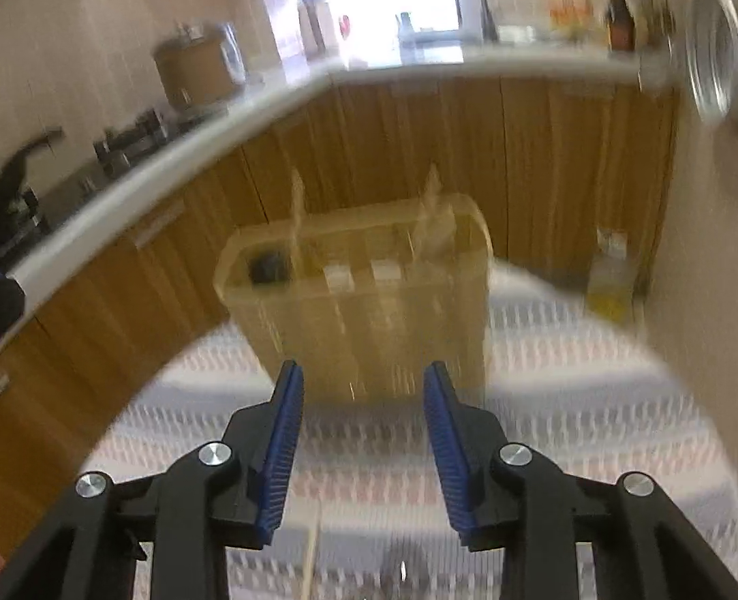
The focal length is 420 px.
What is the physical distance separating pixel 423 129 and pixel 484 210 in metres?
0.325

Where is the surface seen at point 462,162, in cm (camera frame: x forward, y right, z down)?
(121.2, 28.5, -41.6)

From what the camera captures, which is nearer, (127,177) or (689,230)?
(127,177)

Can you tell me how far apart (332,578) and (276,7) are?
6.029ft

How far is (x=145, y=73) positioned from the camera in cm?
114.6

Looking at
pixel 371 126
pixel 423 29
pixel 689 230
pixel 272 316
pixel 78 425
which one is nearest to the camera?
pixel 272 316

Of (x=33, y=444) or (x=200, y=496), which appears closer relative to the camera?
(x=200, y=496)

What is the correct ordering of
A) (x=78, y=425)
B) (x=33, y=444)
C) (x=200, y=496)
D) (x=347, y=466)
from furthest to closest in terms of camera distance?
(x=78, y=425) > (x=33, y=444) > (x=347, y=466) > (x=200, y=496)

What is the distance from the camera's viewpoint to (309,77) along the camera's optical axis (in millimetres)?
1092

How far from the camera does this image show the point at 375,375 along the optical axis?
1.104 feet

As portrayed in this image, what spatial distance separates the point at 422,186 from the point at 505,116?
373 millimetres

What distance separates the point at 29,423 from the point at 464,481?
74.4 cm

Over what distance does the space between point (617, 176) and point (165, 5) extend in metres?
1.630

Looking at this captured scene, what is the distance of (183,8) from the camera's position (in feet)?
3.908

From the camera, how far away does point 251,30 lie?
1431 millimetres

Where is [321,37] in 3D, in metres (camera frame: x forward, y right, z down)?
(1.361, -0.181, -0.986)

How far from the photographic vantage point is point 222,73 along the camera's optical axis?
1.057m

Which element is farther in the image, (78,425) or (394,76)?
(394,76)

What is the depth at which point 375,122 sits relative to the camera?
122.4 centimetres

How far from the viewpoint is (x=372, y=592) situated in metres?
0.245

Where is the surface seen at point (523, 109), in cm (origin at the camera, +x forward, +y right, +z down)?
(101.6, 42.6, -51.9)

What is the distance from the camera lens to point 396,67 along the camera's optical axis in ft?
3.504

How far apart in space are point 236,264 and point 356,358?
116 mm
